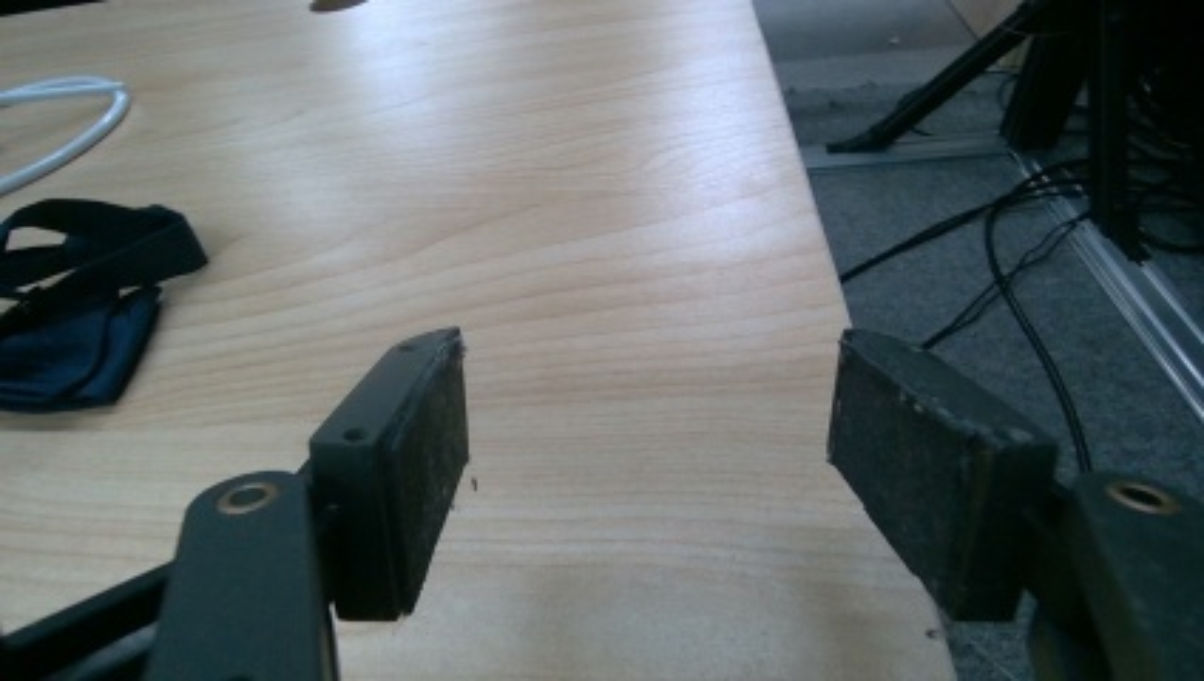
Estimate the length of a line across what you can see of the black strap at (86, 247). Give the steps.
Actual size ~ 3.0 cm
Opposite edges: (70, 200), (102, 294)
Size in pixels = sqrt((102 - 70)**2 + (294 - 200)**2) = 99 px
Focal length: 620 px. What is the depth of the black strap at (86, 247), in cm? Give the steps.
Distance from the camera = focal length * actual size / size in pixels = 620 * 3.0 / 99 = 18.8 cm
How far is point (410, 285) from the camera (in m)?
0.192
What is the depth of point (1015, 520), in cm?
6.8
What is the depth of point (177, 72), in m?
0.353
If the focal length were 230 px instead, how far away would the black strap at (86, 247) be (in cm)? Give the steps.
Distance from the camera = focal length * actual size / size in pixels = 230 * 3.0 / 99 = 7.0 cm
